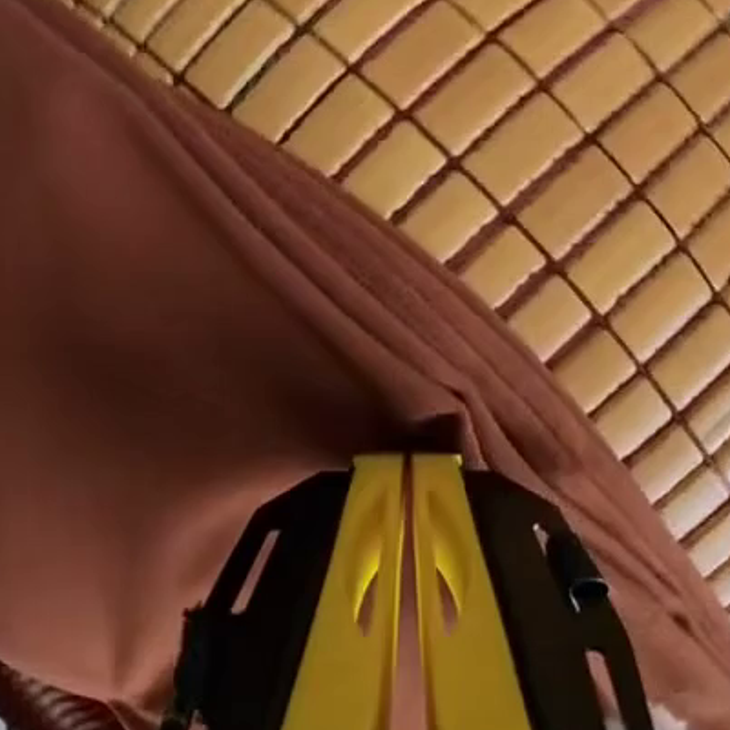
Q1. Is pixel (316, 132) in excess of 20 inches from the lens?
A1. Nope.

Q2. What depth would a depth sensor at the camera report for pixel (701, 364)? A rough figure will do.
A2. 7 inches.

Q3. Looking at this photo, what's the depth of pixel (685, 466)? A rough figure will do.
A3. 7 inches.

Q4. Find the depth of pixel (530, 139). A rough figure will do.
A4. 7 inches.

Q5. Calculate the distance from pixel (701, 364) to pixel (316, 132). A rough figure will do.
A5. 7 inches.

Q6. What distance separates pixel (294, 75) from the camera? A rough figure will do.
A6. 7 inches.

